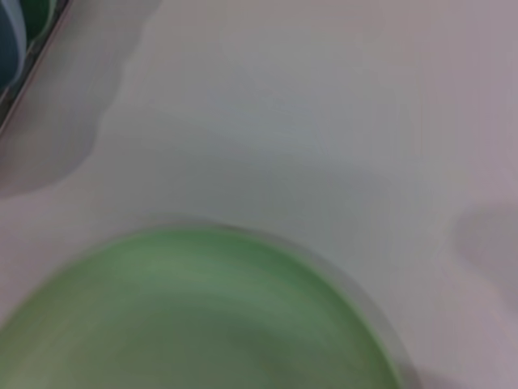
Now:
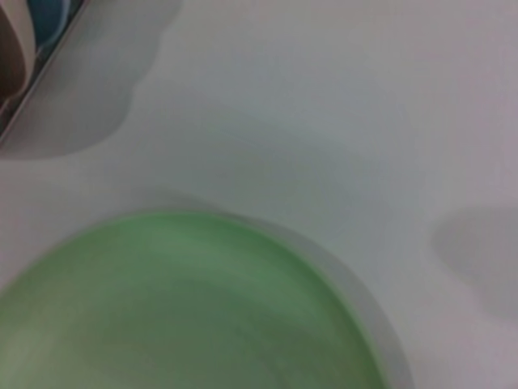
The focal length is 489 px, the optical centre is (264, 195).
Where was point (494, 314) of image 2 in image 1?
[473, 309]
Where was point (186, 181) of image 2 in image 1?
[156, 203]
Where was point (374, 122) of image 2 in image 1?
[337, 127]
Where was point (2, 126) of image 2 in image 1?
out of view
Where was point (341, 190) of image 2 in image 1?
[309, 197]
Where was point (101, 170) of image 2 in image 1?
[72, 200]
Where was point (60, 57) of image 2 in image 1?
[26, 93]
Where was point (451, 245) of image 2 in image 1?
[422, 242]
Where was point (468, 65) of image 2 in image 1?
[425, 62]
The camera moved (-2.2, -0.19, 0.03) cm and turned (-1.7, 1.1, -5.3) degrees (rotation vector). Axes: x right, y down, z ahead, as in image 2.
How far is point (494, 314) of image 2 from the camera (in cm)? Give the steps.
In image 1: (473, 309)
Lens distortion: small
With the camera's turn undone = (473, 309) rotated by (1.7, -1.1, 5.3) degrees = (450, 311)
Shift in x = 450 − 494 = -44 px
Pixels from centre = 450 − 264 = 186 px
Depth = (focal length × move right − pixels from centre × move ahead) / shift = (489 × (-2.2) − 186 × 0.03) / (-44) = (-1075.8 − 5.58) / (-44) = -1081.38 / (-44) = 24.6 cm
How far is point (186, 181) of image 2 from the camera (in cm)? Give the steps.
In image 1: (156, 203)
Lens distortion: small
With the camera's turn undone = (156, 203) rotated by (1.7, -1.1, 5.3) degrees = (146, 178)
Shift in x = 146 − 186 = -40 px
Pixels from centre = 146 − 264 = -118 px
Depth = (focal length × move right − pixels from centre × move ahead) / shift = (489 × (-2.2) − (-118) × 0.03) / (-40) = (-1075.8 − (-3.54)) / (-40) = -1072.26 / (-40) = 26.8 cm
